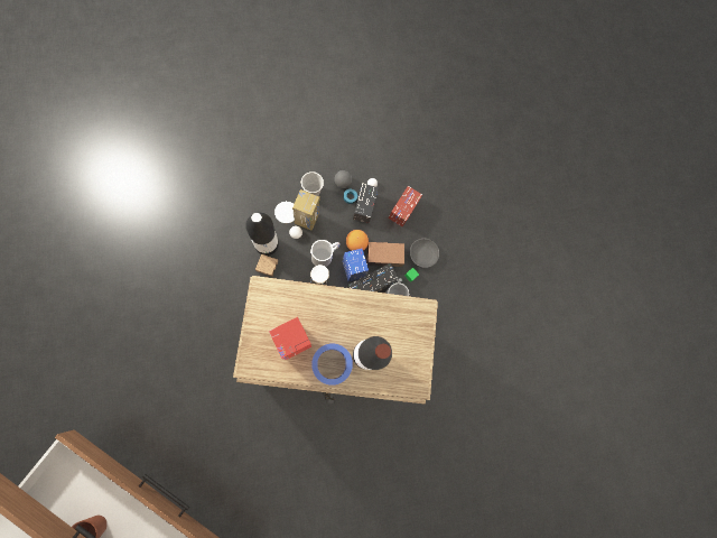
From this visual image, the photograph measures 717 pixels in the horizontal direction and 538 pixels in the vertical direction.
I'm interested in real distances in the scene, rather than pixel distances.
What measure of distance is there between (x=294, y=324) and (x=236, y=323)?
2.154ft

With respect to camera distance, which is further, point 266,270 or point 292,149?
point 292,149

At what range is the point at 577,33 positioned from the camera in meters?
2.034

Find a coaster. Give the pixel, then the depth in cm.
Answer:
(285, 212), 171.7 cm

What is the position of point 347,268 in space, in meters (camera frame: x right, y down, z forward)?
(-0.038, -0.002, 1.595)

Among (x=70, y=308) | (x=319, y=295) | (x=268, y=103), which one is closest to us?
(x=319, y=295)

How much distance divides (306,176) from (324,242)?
266 mm

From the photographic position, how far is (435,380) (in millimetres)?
1640

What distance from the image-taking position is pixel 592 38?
2035mm

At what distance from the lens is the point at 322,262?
5.268ft

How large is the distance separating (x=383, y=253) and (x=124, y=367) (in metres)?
0.989

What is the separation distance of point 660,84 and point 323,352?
1975 mm

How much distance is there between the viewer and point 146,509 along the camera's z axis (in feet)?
4.437

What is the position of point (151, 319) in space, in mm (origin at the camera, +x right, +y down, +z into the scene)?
(-732, 180, 1589)

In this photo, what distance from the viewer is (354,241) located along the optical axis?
5.395 ft

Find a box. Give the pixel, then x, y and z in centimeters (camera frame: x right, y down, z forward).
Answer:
(355, 265), at (-1.0, -1.4, 156.5)

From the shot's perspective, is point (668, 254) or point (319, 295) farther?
point (668, 254)

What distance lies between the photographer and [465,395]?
1640 millimetres

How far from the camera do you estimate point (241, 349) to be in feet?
3.872
